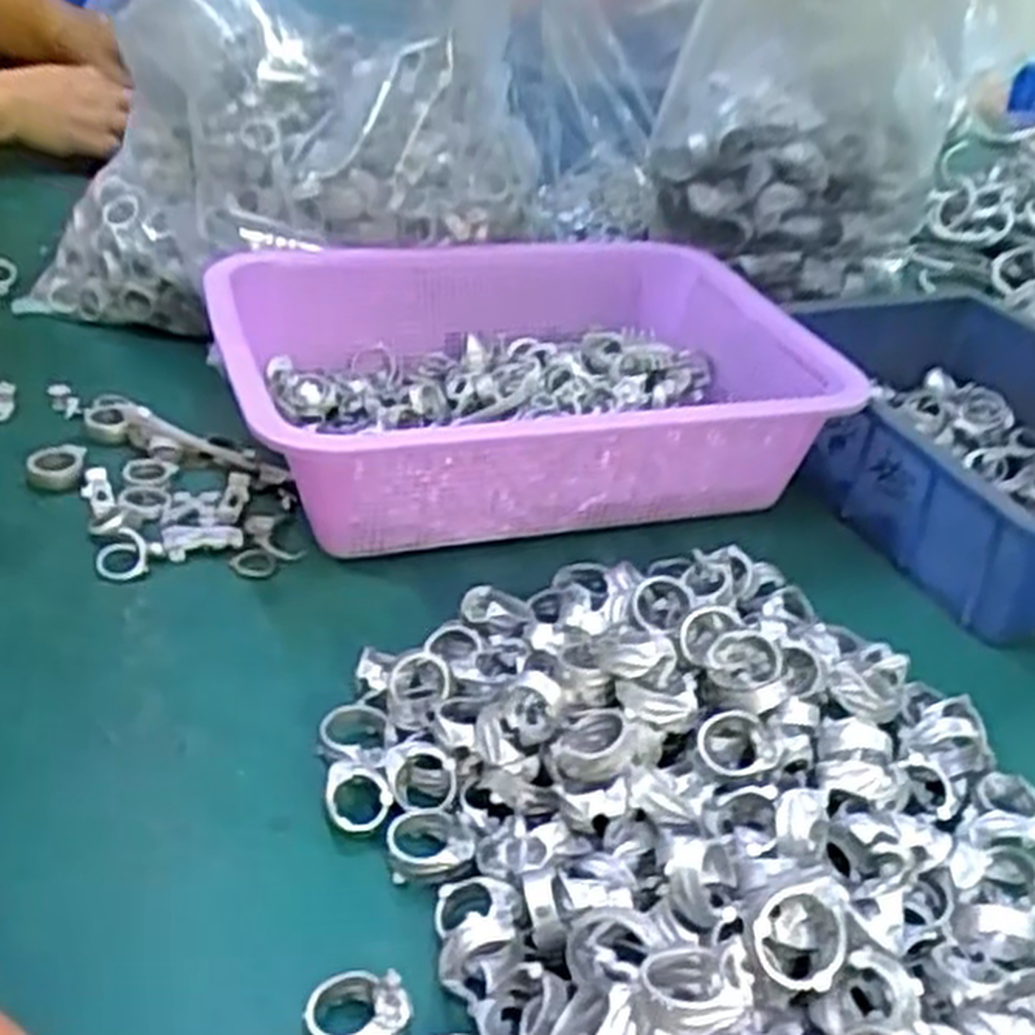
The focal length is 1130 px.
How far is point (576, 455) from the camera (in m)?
0.57
